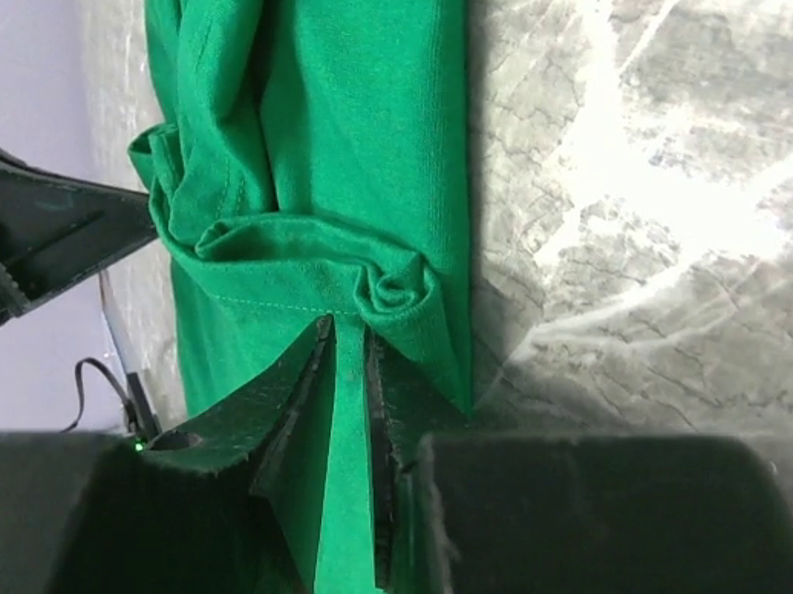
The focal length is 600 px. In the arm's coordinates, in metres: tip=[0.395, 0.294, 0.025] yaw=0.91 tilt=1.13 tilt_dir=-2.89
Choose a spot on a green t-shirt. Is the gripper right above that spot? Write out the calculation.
Green t-shirt: at (311, 75)
Going straight down, the gripper lands at: (354, 329)
Error right in the image ≈ -0.017 m
Error up in the image ≈ 0.061 m
Image right, in the arm's axes = (cos(yaw), sin(yaw)) = (cos(0.91), sin(0.91)) = (0.614, 0.790)
Image up, in the arm's axes = (-sin(yaw), cos(yaw)) = (-0.790, 0.614)
Move = error right × image right + error up × image up = -0.017 × (0.614, 0.790) + 0.061 × (-0.790, 0.614) = (-0.059, 0.024) m
Goal = tip + move = (0.395, 0.294) + (-0.059, 0.024) = (0.336, 0.318) m
Length of the move = √((-0.059)² + 0.024²) = 0.064 m
Lined up (within 0.02 m)? 0.064 ≥ 0.02, so no
